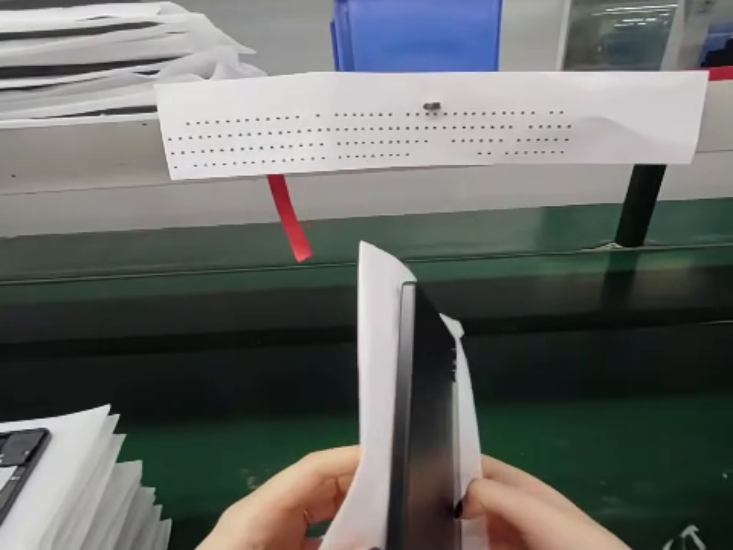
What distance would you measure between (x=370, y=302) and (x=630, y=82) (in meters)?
0.210

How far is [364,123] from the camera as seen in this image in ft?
0.809

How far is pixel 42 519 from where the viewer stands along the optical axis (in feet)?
0.842

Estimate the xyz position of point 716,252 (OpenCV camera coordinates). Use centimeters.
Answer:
(77.9, -6.9, 106.3)

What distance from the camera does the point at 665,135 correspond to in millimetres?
261

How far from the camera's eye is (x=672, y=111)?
255mm

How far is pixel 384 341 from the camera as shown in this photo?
0.212 metres

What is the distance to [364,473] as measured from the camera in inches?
7.12

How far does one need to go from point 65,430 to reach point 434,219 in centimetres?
154.4

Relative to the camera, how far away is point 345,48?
22.20 inches

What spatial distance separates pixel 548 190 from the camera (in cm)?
126.7

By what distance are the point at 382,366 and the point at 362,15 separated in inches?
22.25

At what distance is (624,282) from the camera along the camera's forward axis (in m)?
1.138

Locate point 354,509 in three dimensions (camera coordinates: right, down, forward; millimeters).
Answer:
(-4, 114, 178)

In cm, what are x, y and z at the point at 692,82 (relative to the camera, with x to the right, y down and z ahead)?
(17.5, -13.8, 25.2)
